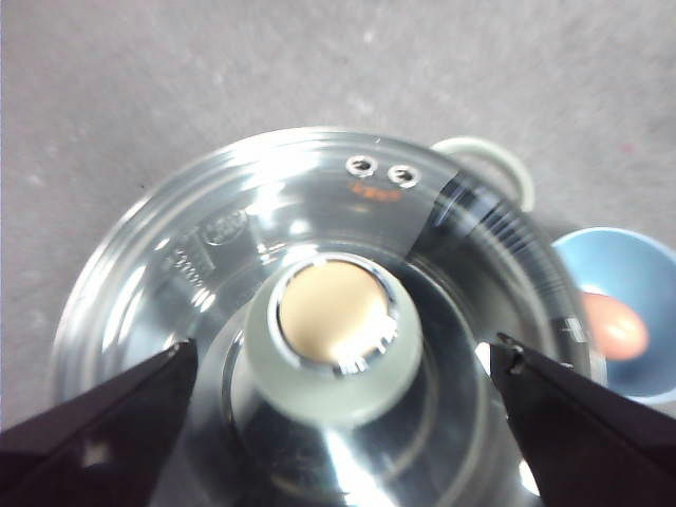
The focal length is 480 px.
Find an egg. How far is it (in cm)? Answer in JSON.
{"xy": [616, 326], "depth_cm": 32.7}
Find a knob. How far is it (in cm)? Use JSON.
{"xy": [333, 333], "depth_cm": 16.4}
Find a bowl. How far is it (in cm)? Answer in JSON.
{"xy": [644, 264], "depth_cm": 34.0}
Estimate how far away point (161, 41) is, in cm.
47.4
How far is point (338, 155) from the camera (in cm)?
25.8
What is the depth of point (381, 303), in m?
0.170
